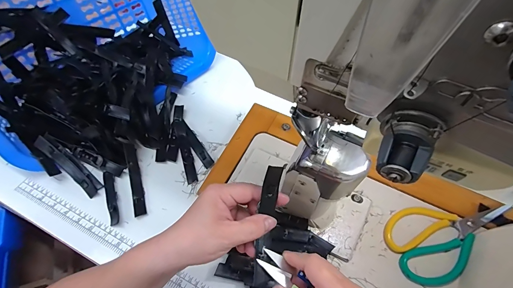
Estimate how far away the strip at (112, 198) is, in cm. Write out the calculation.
Edges: (108, 172), (115, 225)
Real size ≈ 8.4 cm
Size in pixels = √((115 - 108)² + (225 - 172)²) = 53 px
Focal length ≈ 290 px
Depth = focal length · real size / size in pixels = 290 · 8.4 / 53 = 46.0 cm
